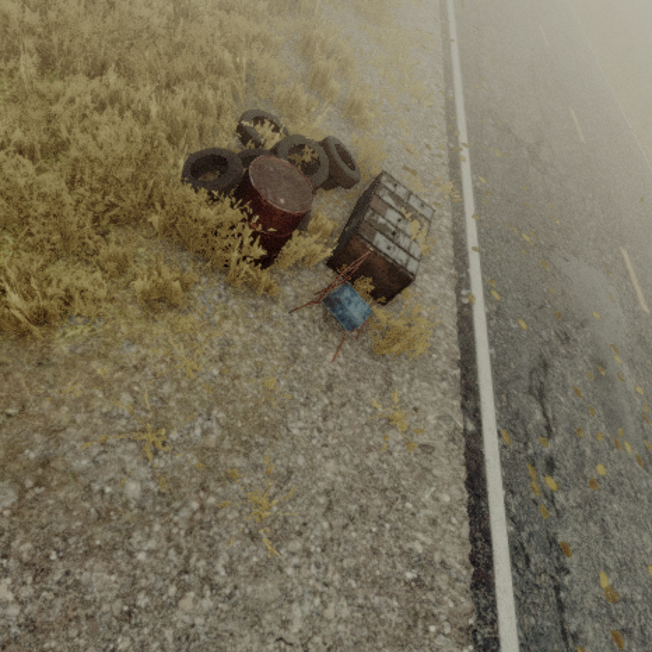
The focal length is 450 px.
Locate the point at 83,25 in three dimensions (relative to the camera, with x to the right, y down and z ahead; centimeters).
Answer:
(-217, -266, 392)

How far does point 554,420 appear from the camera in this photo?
16.7ft

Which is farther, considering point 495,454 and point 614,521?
point 614,521

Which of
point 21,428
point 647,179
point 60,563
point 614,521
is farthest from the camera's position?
point 647,179

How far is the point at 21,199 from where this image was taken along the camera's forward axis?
314 cm

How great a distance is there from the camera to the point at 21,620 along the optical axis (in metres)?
2.14

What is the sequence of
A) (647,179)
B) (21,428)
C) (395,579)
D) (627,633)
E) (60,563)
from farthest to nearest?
(647,179) → (627,633) → (395,579) → (21,428) → (60,563)

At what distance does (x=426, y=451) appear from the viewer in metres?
4.14

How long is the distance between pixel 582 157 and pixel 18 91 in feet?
34.2

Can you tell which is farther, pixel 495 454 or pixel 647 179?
pixel 647 179

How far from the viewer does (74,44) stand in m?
4.09

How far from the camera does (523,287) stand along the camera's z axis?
6.21 m

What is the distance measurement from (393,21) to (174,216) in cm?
756

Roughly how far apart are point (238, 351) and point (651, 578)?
4.57 meters

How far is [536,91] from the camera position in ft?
36.0

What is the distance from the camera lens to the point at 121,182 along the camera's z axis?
3621 mm

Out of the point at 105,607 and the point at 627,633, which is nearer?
the point at 105,607

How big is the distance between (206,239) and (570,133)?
397 inches

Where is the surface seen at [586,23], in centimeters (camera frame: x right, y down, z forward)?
(1140, -1334, 2151)

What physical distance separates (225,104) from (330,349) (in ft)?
9.53

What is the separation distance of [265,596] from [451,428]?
239 cm

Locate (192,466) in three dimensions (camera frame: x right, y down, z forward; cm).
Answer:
(-93, 97, 297)

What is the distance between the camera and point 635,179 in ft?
38.5
